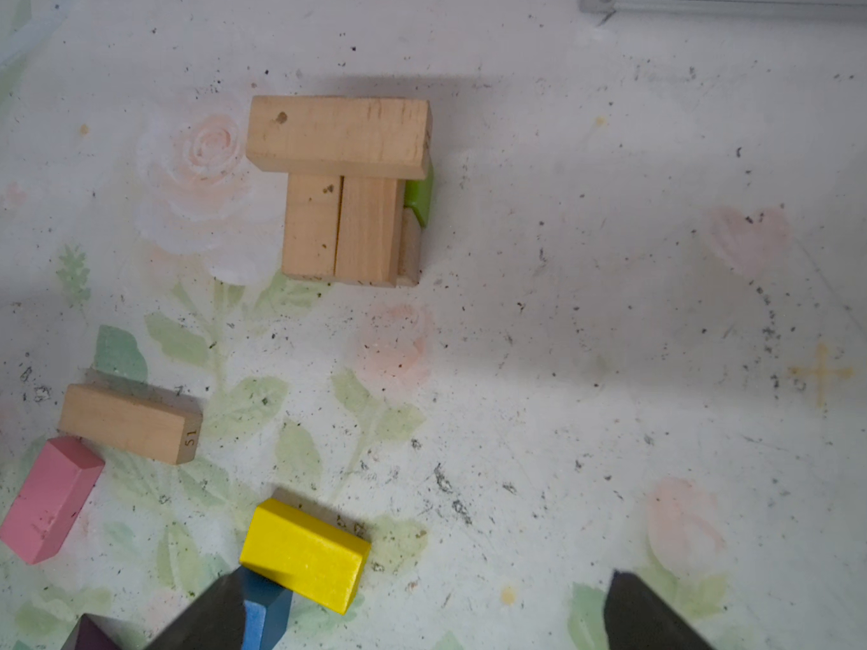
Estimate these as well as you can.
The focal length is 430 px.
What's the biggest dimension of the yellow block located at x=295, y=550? 2.4 inches
